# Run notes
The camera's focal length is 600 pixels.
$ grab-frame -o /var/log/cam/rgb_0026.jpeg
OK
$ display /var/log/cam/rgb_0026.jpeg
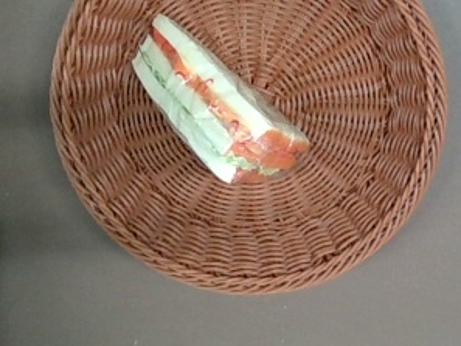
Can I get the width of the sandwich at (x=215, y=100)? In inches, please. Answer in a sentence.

From the image, the width of the sandwich at (x=215, y=100) is estimated at 2.2 inches.

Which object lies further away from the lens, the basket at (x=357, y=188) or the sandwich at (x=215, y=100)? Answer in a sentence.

Of the basket at (x=357, y=188) and the sandwich at (x=215, y=100), the more remote from the camera is the basket.

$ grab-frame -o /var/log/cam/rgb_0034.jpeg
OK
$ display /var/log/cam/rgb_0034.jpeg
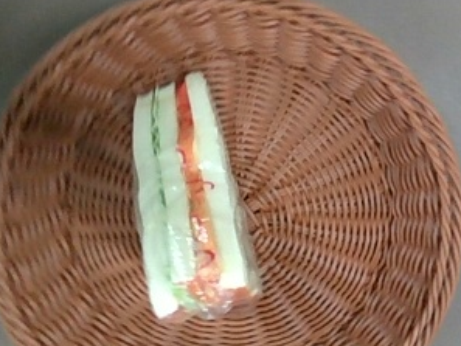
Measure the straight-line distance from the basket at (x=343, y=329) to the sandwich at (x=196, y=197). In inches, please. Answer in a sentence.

The estimated distance from the sandwich at (x=196, y=197) to the basket at (x=343, y=329) is 6.6 inches.

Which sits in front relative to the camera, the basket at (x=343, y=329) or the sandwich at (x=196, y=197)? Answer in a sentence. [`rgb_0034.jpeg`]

Of the basket at (x=343, y=329) and the sandwich at (x=196, y=197), the lower depth value goes to the sandwich.

